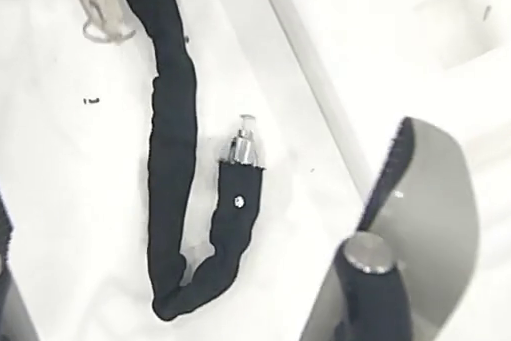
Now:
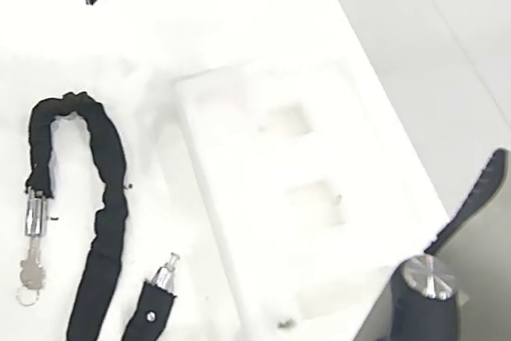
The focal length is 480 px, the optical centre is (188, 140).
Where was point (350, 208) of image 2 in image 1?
[506, 23]
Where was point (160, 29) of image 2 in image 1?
out of view
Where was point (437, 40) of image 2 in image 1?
out of view
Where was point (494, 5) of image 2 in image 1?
out of view
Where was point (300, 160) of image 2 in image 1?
out of view
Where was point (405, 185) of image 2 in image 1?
out of view
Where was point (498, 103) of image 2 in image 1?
out of view
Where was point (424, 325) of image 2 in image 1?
on the gripper
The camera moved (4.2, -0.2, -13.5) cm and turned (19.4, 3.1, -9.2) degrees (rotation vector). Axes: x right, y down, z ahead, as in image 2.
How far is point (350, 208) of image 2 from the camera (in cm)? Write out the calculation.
In image 1: (506, 23)
Lens distortion: too large to triangulate
Depth by eye ≈ 46.3 cm
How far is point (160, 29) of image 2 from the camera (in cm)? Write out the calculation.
In image 1: out of view, so can't triangulate
Depth by eye ≈ 56.6 cm
